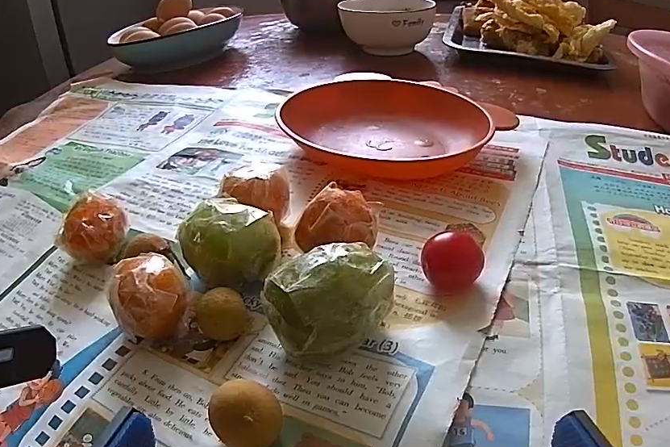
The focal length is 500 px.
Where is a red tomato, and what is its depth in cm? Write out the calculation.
Pixel: (449, 258)
Opposite edges: (421, 261), (484, 261)
Apparent size = 484 - 421 = 63 px
True size ≈ 2.9 cm
Distance = focal length * true size / apparent size = 500 * 2.9 / 63 = 23.0 cm
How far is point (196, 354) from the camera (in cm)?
21.1
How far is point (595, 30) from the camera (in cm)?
46.7
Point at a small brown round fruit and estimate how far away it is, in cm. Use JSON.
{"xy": [243, 411], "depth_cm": 16.4}
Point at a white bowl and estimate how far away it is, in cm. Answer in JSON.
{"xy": [387, 25], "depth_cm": 48.4}
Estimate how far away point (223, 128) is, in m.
0.379
